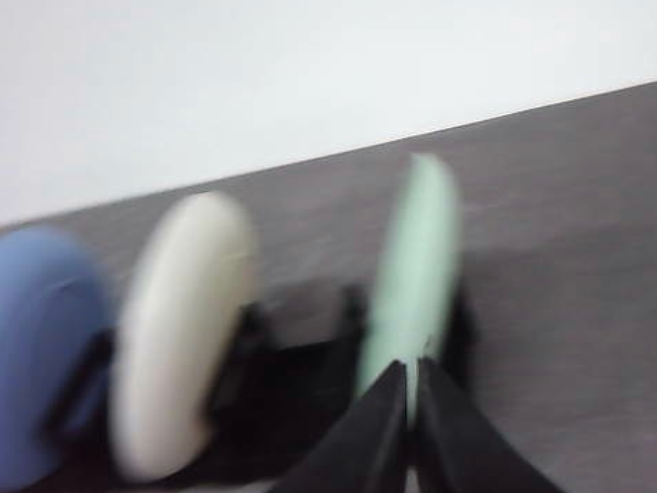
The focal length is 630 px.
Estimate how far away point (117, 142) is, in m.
0.85
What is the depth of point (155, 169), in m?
0.88
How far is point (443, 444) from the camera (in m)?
0.09
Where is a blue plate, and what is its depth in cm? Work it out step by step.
Position in the image: (31, 300)
Opposite edges: (33, 227), (33, 482)
Size in pixels = 482 - 227 = 255 px
True size ≈ 18.1 cm
Distance from the camera = focal length · true size / size in pixels = 630 · 18.1 / 255 = 44.7 cm
